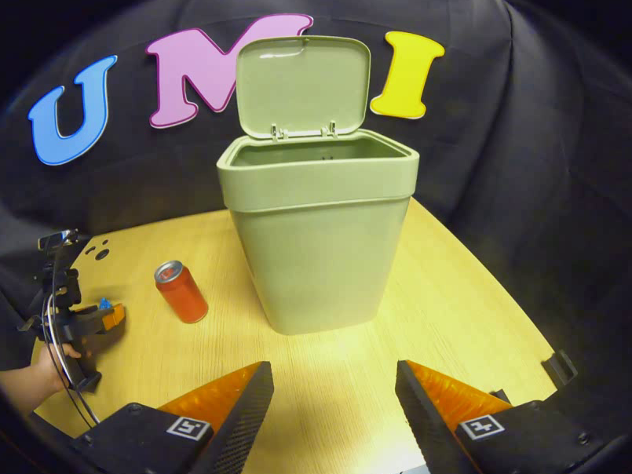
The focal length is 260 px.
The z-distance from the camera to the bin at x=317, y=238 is 25.7 centimetres.
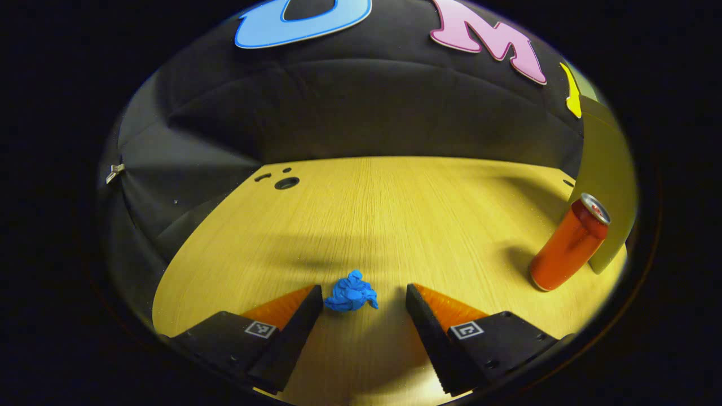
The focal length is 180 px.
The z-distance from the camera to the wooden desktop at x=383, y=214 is 24.5 centimetres.
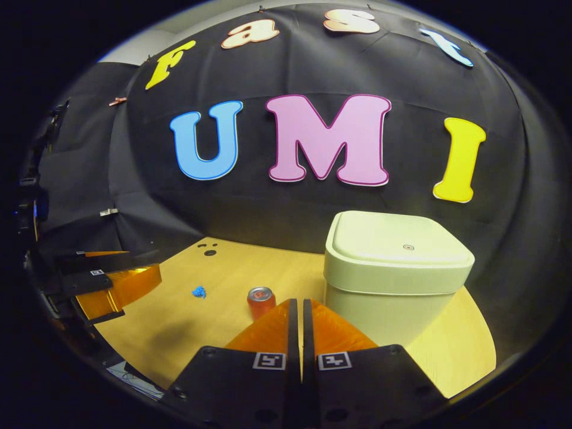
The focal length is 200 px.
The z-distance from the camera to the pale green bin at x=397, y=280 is 16.3 centimetres.
